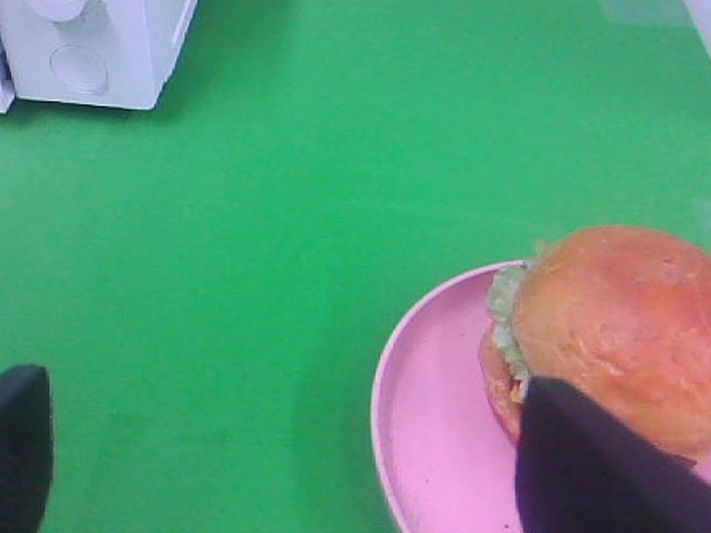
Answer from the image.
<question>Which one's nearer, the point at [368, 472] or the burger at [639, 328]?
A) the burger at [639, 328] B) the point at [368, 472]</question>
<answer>A</answer>
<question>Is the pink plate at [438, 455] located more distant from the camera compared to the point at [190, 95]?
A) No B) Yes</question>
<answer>A</answer>
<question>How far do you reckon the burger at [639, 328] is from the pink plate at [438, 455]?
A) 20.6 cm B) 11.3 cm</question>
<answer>B</answer>
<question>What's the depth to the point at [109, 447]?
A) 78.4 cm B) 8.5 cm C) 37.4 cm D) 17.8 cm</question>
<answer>C</answer>
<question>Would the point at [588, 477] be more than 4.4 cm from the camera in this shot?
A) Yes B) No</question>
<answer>A</answer>
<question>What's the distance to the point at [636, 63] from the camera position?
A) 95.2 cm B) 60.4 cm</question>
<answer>B</answer>
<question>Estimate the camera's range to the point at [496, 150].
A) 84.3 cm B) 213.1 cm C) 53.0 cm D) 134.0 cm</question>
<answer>C</answer>
